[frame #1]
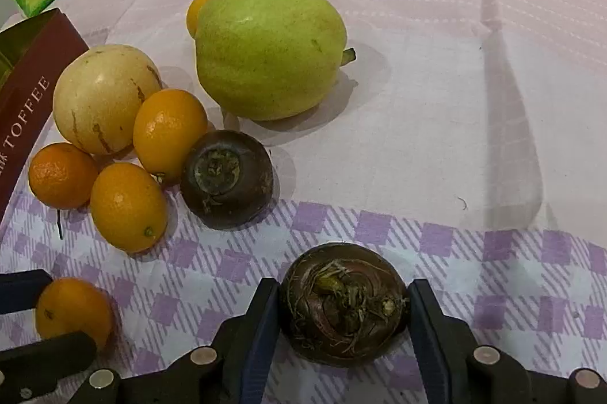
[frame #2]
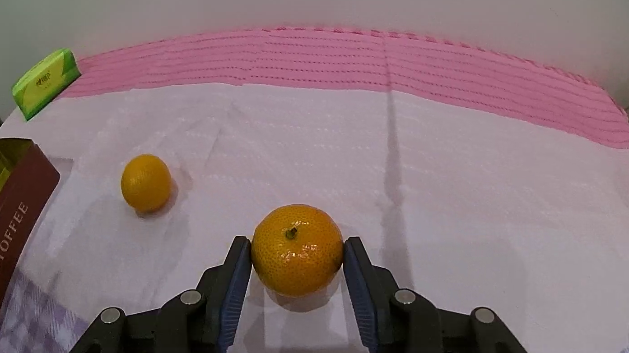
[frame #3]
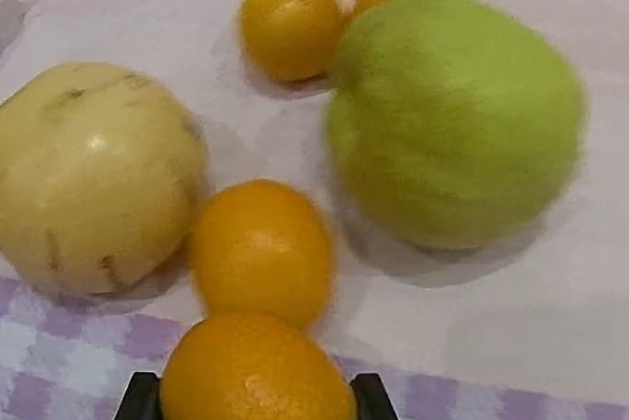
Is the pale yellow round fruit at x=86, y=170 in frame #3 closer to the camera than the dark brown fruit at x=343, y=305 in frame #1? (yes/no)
No.
